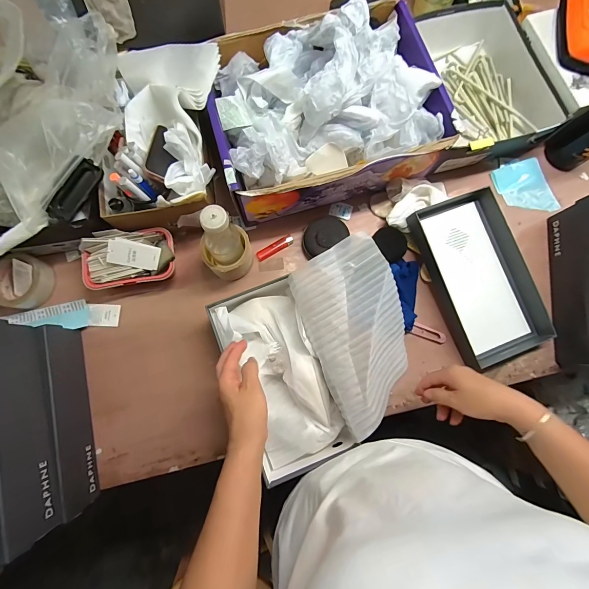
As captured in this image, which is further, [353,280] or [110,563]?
[110,563]

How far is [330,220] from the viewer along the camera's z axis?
611mm

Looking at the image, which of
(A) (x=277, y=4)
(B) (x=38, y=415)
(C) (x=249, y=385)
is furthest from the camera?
(A) (x=277, y=4)

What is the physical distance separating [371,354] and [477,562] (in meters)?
0.292

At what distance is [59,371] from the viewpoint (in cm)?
52.6

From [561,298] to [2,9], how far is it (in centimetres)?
102.2

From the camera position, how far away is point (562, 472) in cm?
37.1

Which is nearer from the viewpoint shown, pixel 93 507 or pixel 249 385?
pixel 249 385

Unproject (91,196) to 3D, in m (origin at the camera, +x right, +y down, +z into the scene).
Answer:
(-0.344, -0.167, 0.522)

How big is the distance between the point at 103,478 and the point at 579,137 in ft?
3.552

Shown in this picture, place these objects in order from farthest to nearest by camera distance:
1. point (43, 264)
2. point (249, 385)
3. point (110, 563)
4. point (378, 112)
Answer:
1. point (110, 563)
2. point (43, 264)
3. point (378, 112)
4. point (249, 385)

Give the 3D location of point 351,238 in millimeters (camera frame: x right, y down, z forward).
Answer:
(92, -92, 512)

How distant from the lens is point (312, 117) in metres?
0.572

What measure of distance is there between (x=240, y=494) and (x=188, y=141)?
1.735ft

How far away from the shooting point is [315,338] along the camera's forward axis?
1.711 feet

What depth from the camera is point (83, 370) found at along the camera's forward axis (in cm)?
58.4

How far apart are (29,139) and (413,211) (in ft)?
2.206

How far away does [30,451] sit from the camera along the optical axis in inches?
17.39

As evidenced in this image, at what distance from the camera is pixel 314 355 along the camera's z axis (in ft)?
1.711

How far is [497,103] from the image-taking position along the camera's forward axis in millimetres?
672

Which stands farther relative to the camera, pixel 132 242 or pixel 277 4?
pixel 277 4

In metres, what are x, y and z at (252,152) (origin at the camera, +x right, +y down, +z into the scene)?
(-0.071, -0.240, 0.520)

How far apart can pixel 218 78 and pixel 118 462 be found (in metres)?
0.738
